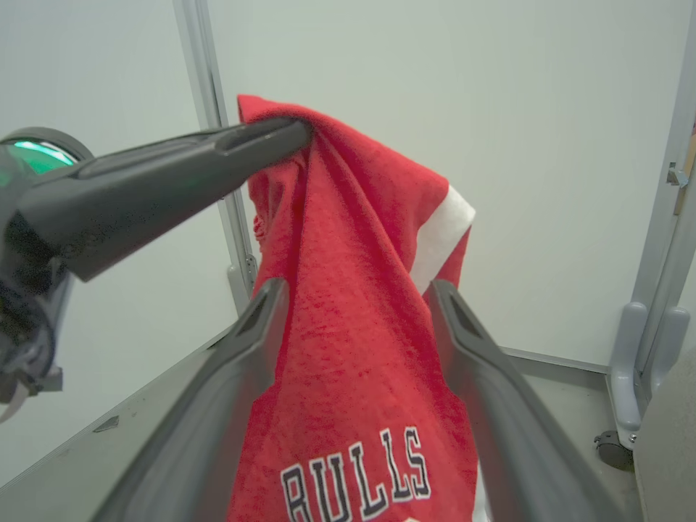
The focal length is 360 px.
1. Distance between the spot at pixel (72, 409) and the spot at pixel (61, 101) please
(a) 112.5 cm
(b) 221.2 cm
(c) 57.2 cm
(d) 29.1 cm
c
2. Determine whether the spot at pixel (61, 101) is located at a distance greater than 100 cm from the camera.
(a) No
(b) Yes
a
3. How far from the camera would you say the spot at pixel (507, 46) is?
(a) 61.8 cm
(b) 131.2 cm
a
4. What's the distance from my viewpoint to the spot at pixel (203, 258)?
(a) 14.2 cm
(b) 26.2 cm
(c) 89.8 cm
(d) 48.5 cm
c
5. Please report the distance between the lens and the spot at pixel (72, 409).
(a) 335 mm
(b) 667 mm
b
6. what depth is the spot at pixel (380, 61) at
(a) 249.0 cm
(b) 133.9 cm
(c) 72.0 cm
c
